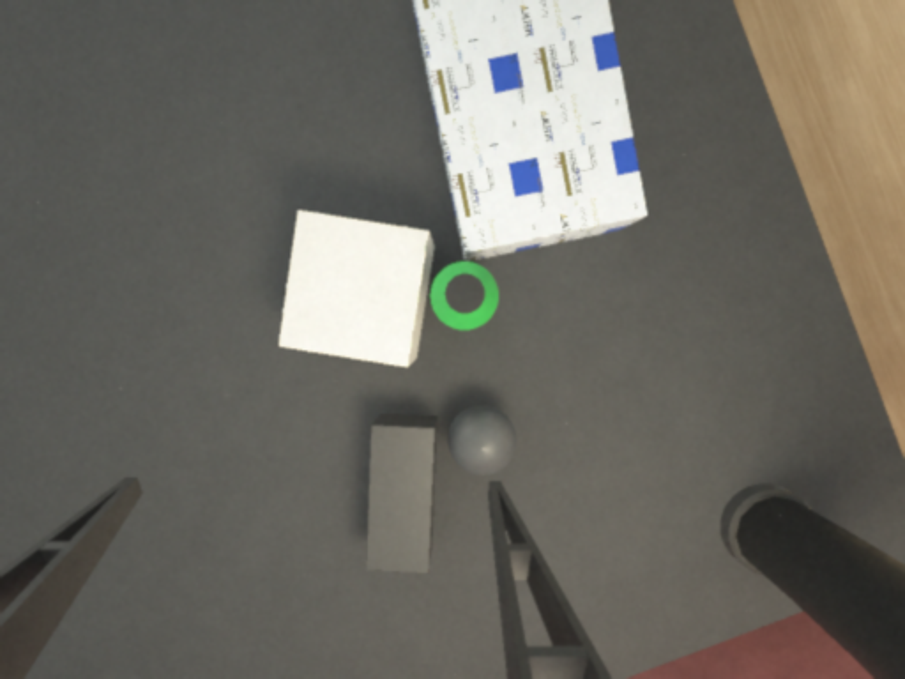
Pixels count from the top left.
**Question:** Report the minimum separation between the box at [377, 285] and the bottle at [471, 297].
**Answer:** Around 1cm

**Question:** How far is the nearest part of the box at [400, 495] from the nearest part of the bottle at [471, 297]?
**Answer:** Around 10cm

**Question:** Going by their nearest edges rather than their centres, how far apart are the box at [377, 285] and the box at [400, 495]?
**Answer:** Around 6cm

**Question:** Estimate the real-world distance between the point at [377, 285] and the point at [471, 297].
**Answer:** Around 9cm

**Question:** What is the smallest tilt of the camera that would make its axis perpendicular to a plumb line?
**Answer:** Around 87°

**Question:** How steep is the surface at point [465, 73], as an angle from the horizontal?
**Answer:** Around 0°

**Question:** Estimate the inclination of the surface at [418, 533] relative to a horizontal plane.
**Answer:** Around 0°

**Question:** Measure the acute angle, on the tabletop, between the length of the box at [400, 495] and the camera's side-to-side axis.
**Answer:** Around 88°

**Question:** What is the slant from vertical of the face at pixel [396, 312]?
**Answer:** Around 90°

